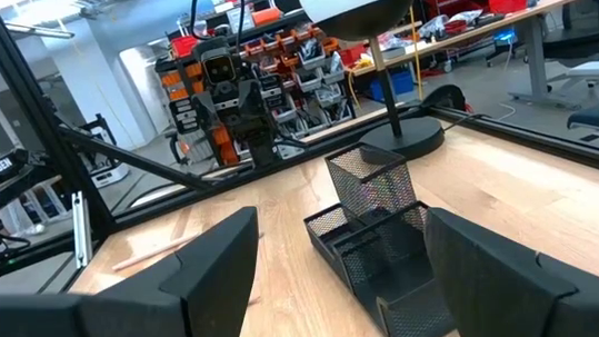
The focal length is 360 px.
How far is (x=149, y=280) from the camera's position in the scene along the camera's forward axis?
63 mm

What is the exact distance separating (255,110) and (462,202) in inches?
13.47

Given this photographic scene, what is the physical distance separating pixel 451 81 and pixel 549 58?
159.3cm

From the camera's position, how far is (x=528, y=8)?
240.9 cm

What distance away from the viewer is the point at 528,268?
2.63 inches

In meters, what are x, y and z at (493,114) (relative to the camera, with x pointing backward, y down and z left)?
(-2.901, -0.447, -1.595)

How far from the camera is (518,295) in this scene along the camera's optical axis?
0.217 ft

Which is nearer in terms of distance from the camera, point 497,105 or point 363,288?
point 363,288

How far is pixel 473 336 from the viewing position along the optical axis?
81 millimetres

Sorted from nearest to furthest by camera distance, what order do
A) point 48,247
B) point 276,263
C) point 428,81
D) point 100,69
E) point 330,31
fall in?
point 276,263 < point 330,31 < point 48,247 < point 428,81 < point 100,69

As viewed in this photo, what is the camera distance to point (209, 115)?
548 millimetres

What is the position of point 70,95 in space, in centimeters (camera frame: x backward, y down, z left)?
(-484.3, -99.0, 308.2)

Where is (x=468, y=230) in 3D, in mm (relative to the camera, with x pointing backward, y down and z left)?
(-86, 15, -41)

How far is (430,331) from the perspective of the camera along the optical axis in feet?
0.89

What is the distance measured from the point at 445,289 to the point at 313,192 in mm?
510

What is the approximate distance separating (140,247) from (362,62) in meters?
2.04

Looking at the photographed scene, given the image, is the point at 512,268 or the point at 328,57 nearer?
the point at 512,268

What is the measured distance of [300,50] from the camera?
219.7cm

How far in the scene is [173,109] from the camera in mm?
597

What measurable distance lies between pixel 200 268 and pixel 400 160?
30.9 cm

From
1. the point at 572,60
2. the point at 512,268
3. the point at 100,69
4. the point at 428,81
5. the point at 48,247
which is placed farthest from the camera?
the point at 100,69

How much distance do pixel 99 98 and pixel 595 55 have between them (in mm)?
5451

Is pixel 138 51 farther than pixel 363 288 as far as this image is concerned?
Yes
